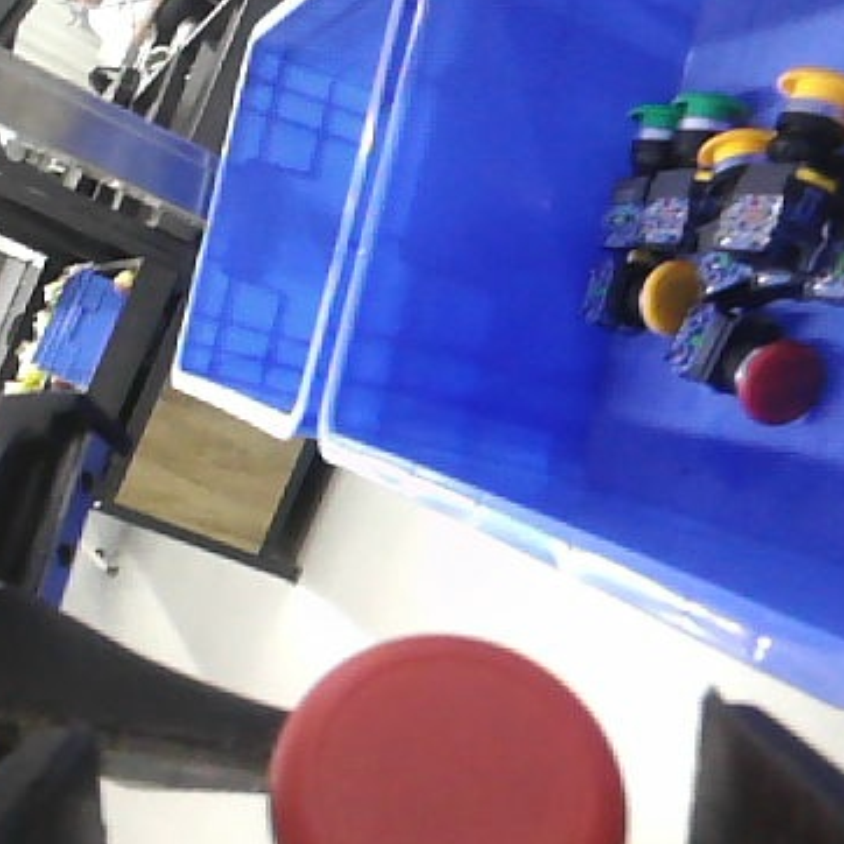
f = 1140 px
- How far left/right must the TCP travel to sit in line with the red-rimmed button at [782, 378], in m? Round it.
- 0.17 m to the right
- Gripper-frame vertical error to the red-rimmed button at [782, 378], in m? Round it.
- 0.06 m down
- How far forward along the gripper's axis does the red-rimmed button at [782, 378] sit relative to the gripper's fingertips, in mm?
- 368 mm
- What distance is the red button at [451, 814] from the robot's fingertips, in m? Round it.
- 0.01 m
